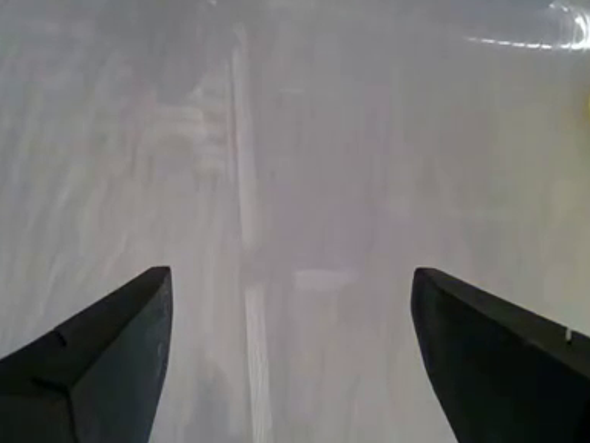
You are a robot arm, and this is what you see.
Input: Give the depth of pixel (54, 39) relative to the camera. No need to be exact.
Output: 0.22 m.
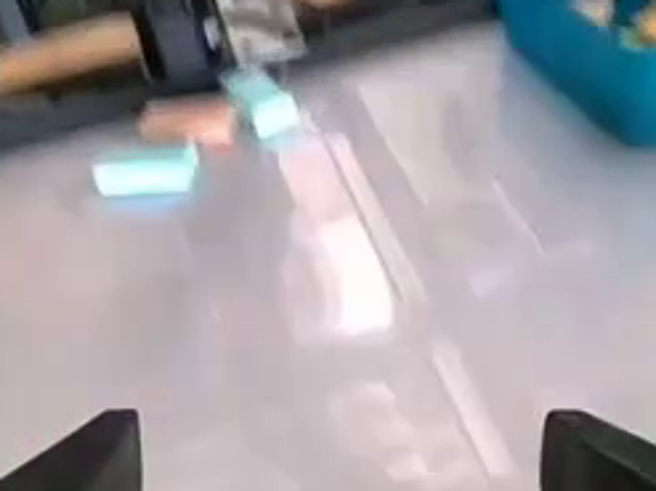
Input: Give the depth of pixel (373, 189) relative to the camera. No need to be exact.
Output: 0.50 m.
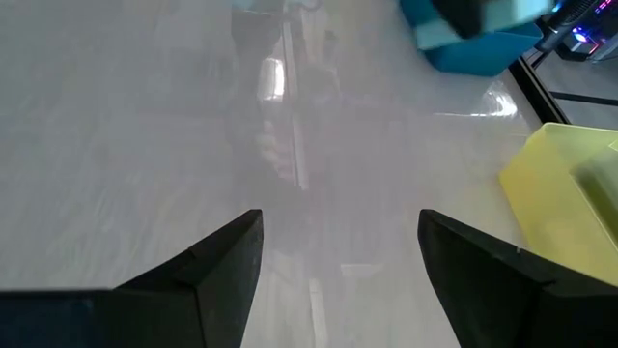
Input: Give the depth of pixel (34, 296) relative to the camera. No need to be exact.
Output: 0.04 m.
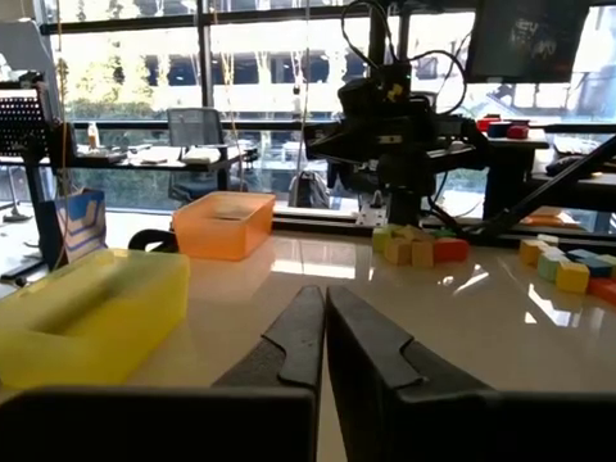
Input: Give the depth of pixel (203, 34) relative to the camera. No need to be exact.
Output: 3.17 m.
